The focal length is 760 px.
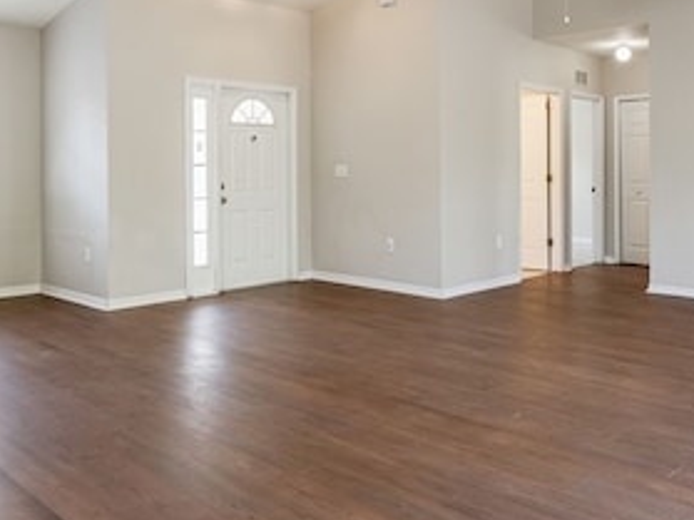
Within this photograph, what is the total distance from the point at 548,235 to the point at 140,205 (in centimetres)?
433

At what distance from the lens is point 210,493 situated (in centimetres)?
280

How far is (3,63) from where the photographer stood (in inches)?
261

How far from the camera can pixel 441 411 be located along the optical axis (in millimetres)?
3663

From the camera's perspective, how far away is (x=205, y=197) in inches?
265

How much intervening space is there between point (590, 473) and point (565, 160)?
555 cm

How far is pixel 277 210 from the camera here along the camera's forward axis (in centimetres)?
738

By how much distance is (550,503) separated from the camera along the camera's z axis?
8.86ft

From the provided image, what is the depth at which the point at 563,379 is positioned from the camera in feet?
13.7

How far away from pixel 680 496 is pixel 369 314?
132 inches

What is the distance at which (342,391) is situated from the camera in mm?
3973

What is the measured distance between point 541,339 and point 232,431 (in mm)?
2456

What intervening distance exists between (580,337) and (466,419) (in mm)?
1904

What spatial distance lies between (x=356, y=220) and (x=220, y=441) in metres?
4.13

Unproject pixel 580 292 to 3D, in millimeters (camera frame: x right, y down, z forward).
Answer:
(2111, 271, 6885)

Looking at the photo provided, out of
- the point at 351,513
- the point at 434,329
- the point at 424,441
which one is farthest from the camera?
the point at 434,329

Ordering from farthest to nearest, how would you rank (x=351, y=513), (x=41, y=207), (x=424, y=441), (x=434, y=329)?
(x=41, y=207)
(x=434, y=329)
(x=424, y=441)
(x=351, y=513)

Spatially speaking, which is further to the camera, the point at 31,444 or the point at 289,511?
the point at 31,444

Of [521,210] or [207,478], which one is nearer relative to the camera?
[207,478]

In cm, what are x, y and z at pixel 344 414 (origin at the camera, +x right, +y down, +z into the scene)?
(-1, 70, 363)

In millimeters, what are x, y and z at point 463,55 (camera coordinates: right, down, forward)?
(1036, -1811, 6540)

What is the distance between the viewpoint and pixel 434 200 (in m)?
6.48
